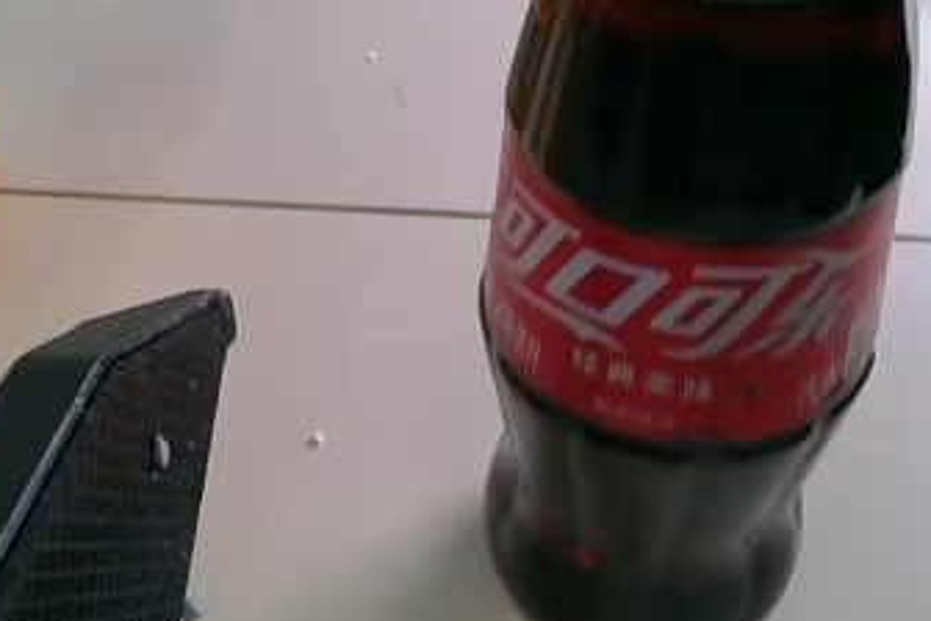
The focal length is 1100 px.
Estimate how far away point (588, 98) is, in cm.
12.2
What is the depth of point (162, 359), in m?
0.083
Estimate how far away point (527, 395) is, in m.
0.146
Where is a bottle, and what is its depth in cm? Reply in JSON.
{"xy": [713, 62], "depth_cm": 11.6}
